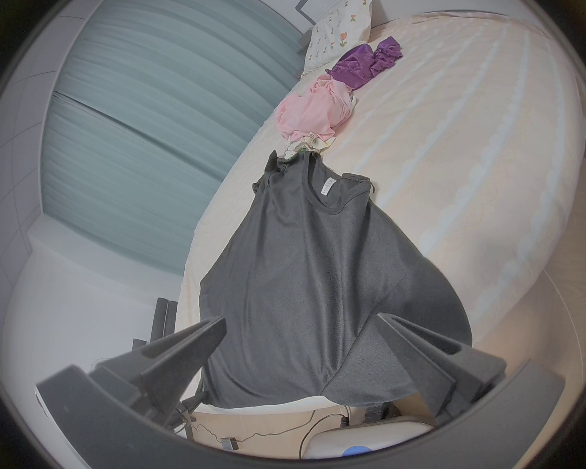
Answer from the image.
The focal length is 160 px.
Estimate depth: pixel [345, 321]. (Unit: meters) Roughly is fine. The camera is 0.15 m from pixel [345, 321].
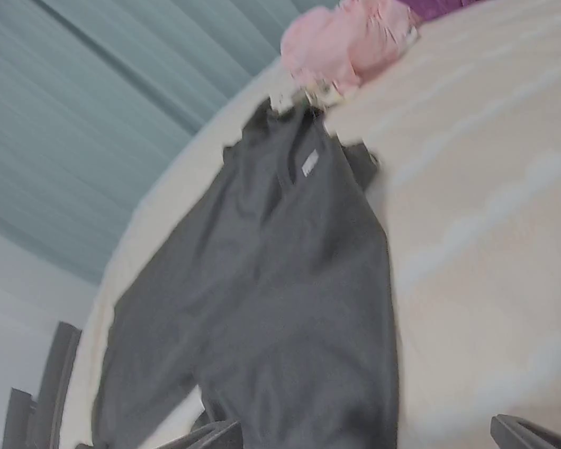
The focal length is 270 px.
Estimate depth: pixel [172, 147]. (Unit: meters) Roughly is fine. The camera is 1.77 m from pixel [172, 147].
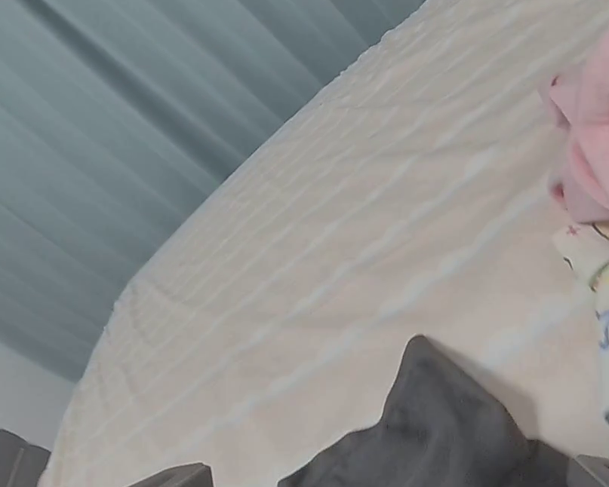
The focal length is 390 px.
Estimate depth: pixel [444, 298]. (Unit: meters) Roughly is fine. The camera is 0.23 m from pixel [444, 298].
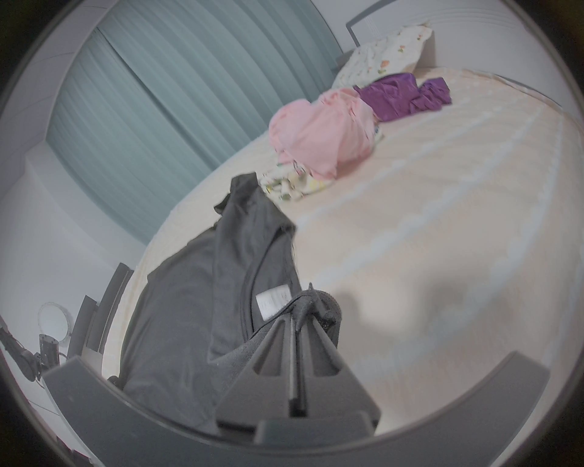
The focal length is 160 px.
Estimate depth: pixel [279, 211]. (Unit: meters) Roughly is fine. The camera is 0.21 m from pixel [279, 211].
